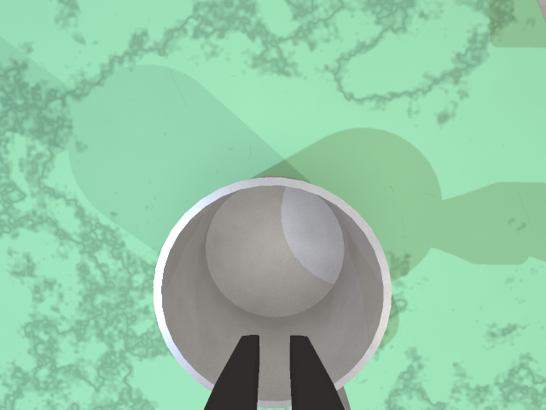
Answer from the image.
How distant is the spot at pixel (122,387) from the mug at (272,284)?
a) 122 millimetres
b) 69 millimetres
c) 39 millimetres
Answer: a
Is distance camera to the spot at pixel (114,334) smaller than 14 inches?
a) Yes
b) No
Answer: a
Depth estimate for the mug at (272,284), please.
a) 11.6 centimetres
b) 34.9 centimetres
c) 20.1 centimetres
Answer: c
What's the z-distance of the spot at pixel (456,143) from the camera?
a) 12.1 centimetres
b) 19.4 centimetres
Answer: b
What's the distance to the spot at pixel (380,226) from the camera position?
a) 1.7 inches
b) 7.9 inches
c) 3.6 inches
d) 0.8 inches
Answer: b
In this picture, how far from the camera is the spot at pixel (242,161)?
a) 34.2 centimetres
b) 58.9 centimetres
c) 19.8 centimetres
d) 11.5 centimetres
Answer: c
